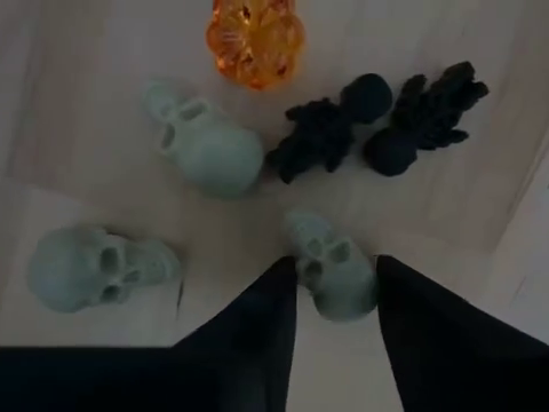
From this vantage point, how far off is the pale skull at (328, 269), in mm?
92 mm, roughly.

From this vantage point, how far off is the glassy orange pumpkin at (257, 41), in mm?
85 mm, roughly.

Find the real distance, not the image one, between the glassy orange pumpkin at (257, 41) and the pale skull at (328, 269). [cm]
About 5.6 cm, straight-line.

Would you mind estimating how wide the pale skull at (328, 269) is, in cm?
1.8 cm, roughly.

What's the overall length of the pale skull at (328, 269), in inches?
Approximately 1.1 in.

